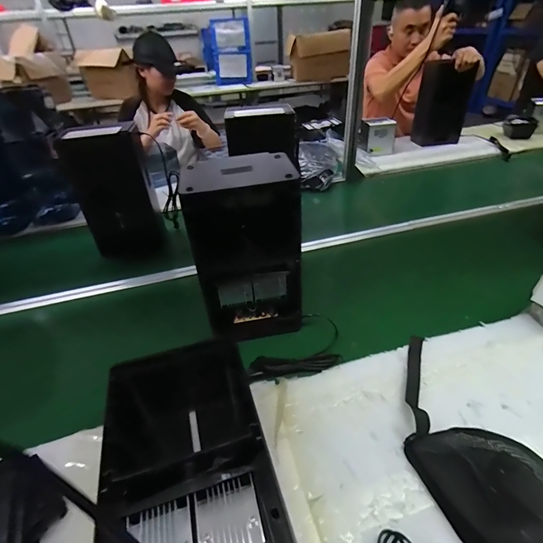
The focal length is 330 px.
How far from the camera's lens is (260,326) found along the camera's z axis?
761mm

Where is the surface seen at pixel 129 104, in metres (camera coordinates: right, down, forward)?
(-0.654, -0.766, 1.522)

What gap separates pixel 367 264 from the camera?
1.135 meters

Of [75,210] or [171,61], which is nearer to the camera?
[75,210]

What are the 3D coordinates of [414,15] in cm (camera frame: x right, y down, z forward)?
(69.6, -125.0, 163.6)

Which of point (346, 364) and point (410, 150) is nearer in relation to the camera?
point (346, 364)

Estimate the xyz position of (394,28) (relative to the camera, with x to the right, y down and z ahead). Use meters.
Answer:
(0.619, -1.225, 1.688)

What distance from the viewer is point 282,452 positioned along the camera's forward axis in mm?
514

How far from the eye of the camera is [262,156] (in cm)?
62.1

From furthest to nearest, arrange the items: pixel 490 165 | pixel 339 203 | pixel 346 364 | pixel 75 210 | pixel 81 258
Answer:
1. pixel 490 165
2. pixel 339 203
3. pixel 75 210
4. pixel 81 258
5. pixel 346 364

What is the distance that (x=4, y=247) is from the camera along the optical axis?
1.048 meters

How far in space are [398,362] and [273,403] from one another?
24.8cm

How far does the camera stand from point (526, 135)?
1.786 m

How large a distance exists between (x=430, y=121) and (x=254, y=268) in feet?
4.947

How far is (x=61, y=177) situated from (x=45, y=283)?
36.9 centimetres

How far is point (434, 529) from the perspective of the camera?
44.0 cm

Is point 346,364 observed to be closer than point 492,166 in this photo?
Yes

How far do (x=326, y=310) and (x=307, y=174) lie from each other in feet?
1.839

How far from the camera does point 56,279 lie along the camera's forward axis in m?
1.049

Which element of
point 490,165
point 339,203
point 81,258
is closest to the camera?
point 81,258

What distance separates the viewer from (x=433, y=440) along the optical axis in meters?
0.501

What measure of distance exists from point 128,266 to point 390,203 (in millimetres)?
1095

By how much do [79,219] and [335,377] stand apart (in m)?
1.061
